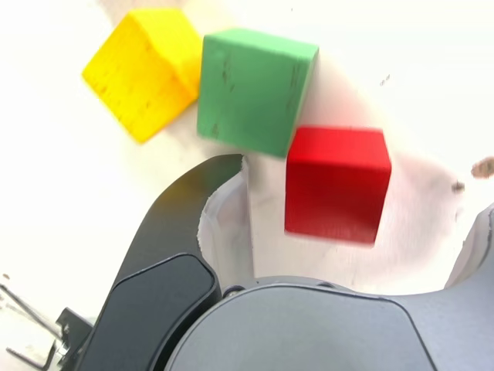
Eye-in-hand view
Query: Could you tell me whether the yellow cube at 143,70 would fit into a gap 70 mm wide?
a. No
b. Yes
Result: b
Query: Do you know how wide the red cube at 336,182 is?
a. 59 mm
b. 40 mm
Result: b
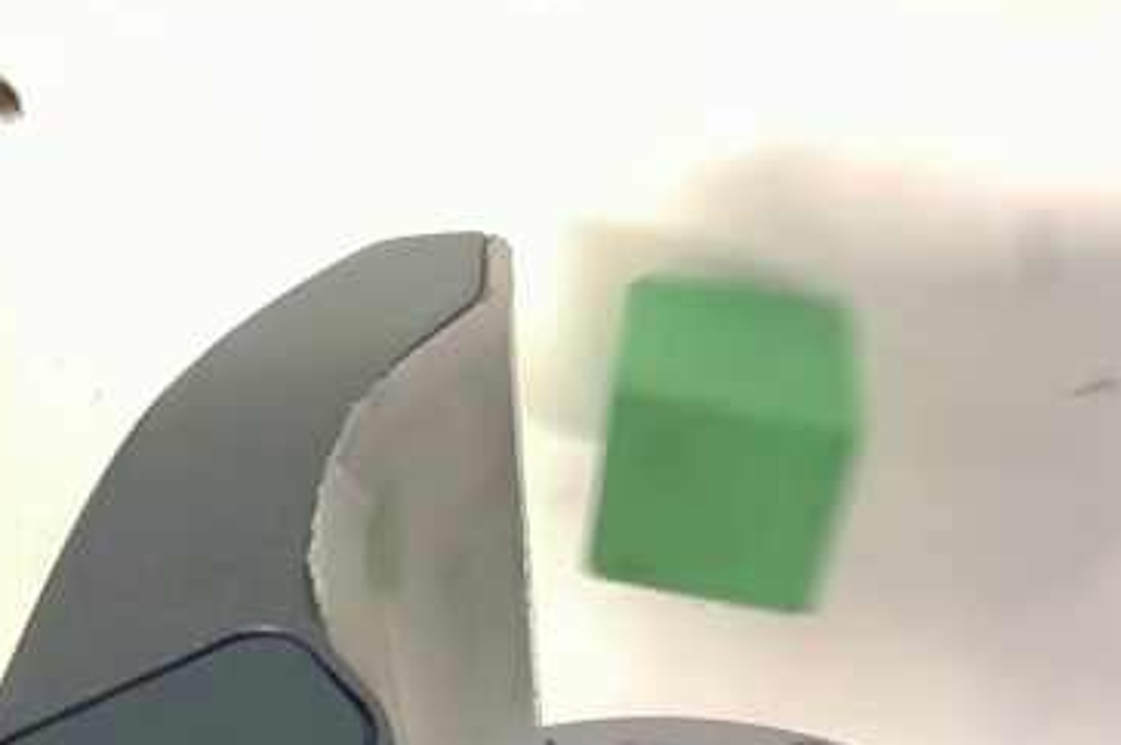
Query: Could you tell me whether the green cube would fit into a gap 25 mm wide?
a. No
b. Yes
Result: a
